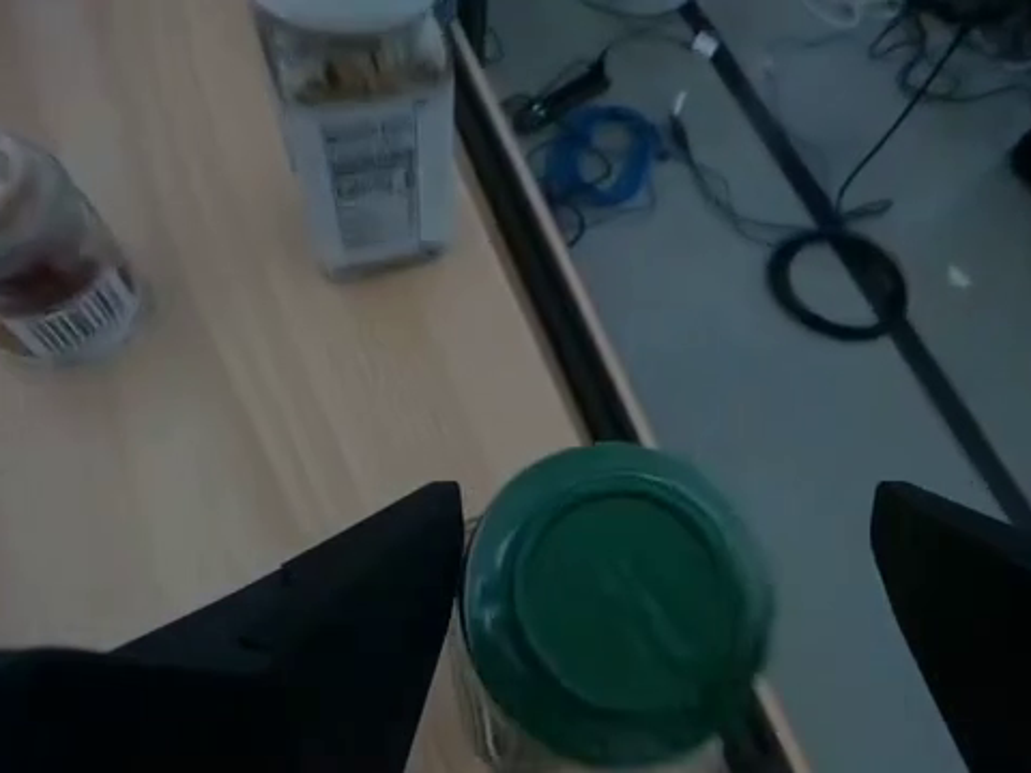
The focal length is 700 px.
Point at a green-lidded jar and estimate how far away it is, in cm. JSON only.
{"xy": [617, 602], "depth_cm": 9.1}
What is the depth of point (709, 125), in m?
1.605
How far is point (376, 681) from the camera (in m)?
0.076
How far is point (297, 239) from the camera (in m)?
0.229
